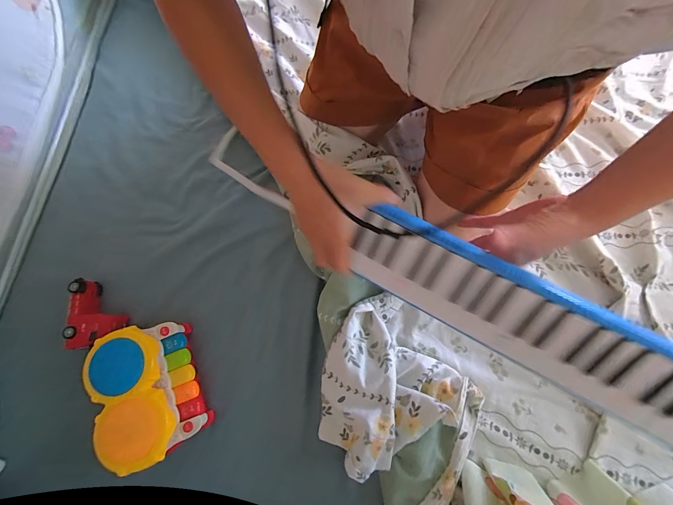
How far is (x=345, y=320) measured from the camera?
0.506 meters

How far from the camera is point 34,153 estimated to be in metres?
0.675

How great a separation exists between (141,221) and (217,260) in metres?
0.177

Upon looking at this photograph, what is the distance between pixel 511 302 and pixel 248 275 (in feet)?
1.422

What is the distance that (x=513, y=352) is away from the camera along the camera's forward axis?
1.162 feet

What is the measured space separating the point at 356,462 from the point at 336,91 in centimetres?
56.4

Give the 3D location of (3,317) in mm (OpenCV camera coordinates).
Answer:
(-637, 124, 594)

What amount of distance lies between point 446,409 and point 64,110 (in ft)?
3.299

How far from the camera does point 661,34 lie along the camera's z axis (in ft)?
0.493

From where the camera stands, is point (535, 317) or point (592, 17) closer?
point (592, 17)

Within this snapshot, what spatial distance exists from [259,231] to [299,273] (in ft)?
0.381

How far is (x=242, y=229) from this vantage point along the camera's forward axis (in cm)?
60.8

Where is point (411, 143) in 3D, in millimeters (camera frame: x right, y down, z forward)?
(160, -231, 662)

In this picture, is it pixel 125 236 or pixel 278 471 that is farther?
pixel 125 236

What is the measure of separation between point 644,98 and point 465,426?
778mm

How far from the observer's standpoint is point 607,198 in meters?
0.312

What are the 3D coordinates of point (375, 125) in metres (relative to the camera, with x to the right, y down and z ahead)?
(0.072, -0.233, 0.571)

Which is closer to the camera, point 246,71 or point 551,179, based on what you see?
point 246,71

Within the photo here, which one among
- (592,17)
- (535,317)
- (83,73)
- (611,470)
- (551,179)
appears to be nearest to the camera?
(592,17)

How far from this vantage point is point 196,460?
1.634ft

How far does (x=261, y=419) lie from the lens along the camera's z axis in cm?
52.0

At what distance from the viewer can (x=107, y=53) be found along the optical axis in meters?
0.775

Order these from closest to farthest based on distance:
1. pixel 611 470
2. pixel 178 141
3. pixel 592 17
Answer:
pixel 592 17, pixel 611 470, pixel 178 141
